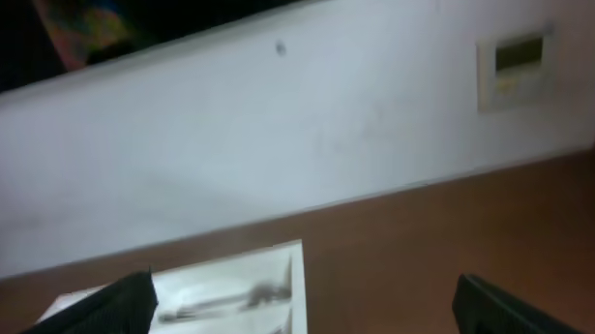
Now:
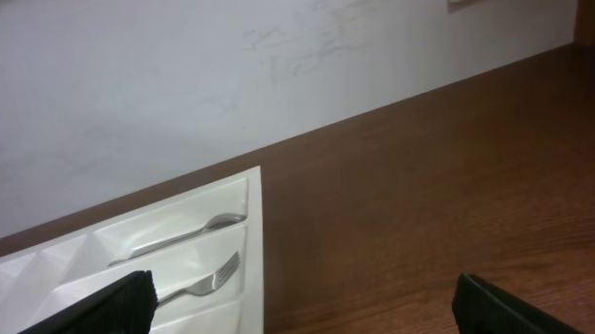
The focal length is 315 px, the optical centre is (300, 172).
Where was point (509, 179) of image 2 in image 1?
[528, 291]
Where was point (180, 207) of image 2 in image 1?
[226, 271]
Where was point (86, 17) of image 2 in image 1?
[164, 92]
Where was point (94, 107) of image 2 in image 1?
[155, 164]
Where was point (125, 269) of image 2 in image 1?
[180, 330]
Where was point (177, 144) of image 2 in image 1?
[221, 201]
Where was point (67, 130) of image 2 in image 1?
[128, 180]
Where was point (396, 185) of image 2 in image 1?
[423, 278]
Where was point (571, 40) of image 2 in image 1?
[590, 146]
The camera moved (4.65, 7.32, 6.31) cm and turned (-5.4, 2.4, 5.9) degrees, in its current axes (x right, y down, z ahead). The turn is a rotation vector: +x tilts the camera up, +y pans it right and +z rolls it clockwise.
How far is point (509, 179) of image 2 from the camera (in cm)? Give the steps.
In image 1: (528, 291)
Lens distortion: small
Without the rotation = (528, 291) rotated by (5.4, -2.4, -5.9) degrees = (512, 234)
Shift in y = 234 − 179 = 55 px
Pixels from centre = 234 − 172 = 62 px
Depth = (focal length × move down − pixels from centre × move ahead) ÷ shift = (315 × 7.32 − 62 × 6.31) ÷ 55 = (2305.8 − 391.22) ÷ 55 = 1914.58 ÷ 55 = 34.8 cm
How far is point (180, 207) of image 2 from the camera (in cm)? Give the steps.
In image 1: (226, 271)
Lens distortion: small
Without the rotation = (226, 271) rotated by (5.4, -2.4, -5.9) degrees = (223, 248)
Shift in x = 223 − 180 = 43 px
Pixels from centre = 223 − 300 = -77 px
Depth = (focal length × move right − pixels from centre × move ahead) ÷ shift = (315 × 4.65 − (-77) × 6.31) ÷ 43 = (1464.75 − (-485.87)) ÷ 43 = 1950.62 ÷ 43 = 45.4 cm
